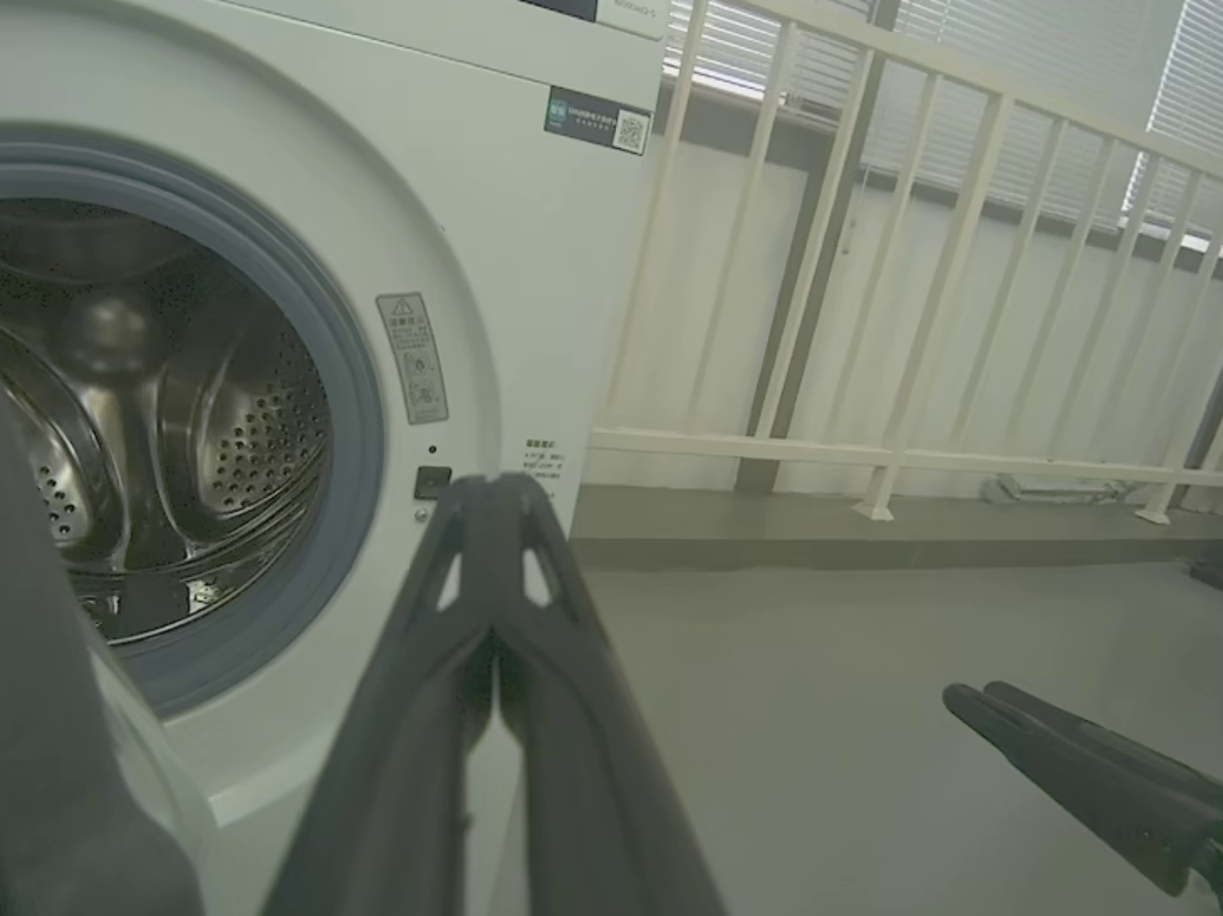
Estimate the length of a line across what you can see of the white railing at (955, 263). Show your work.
Actual size: about 83.3 cm
Endpoints: (867, 511), (1021, 82)
Size in pixels = sqrt((1021 - 867)^2 + (511 - 82)^2) = 456 px
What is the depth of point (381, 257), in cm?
44.4
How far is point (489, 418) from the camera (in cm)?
48.6
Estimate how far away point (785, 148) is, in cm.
143.8
